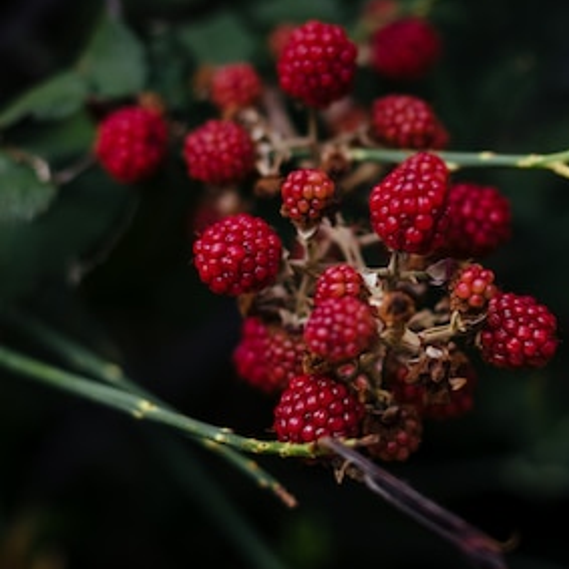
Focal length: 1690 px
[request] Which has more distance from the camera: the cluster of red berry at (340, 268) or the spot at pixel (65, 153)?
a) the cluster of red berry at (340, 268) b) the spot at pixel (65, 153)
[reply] b
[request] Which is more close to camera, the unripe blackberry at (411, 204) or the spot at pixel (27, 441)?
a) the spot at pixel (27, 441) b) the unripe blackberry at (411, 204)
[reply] b
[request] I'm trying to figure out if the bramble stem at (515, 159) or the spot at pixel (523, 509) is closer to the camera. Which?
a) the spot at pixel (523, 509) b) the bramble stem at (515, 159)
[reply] b
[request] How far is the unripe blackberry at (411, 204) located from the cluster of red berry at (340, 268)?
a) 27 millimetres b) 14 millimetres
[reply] b
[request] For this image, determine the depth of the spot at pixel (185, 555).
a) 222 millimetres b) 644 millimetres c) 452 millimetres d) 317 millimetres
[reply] c
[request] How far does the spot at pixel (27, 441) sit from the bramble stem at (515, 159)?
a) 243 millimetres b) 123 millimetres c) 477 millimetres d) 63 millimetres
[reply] a
